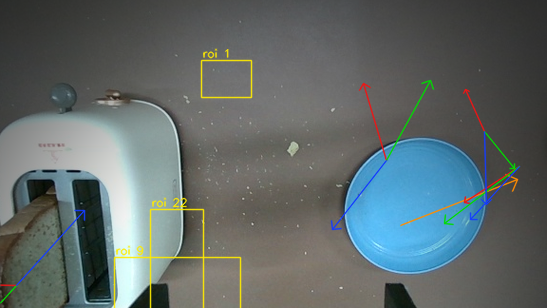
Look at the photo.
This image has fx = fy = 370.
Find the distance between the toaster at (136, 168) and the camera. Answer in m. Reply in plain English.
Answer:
The estimated depth of the toaster at (136, 168) from the camera is 0.361 metres.
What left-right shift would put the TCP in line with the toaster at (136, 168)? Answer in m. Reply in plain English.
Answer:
The sideways correction needed to align the end effector with the toaster at (136, 168) is 0.152 metres to the left.
